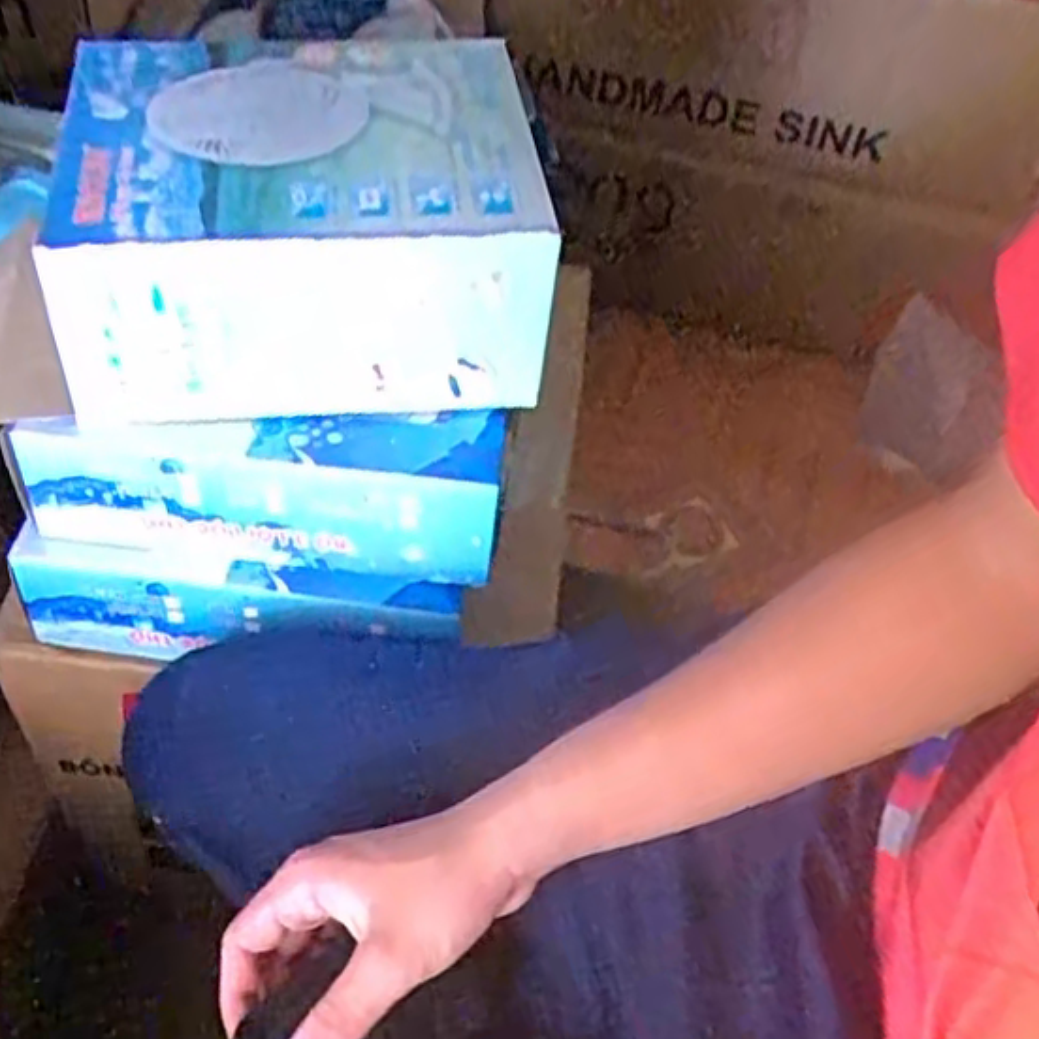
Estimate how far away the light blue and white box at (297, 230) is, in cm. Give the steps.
Endpoints: (35, 246), (562, 243)
Real size ≈ 30.1 cm
Size in pixels = √((562 - 35)² + (246 - 243)²) = 527 px
Focal length ≈ 1130 px
Depth = focal length · real size / size in pixels = 1130 · 30.1 / 527 = 64.5 cm
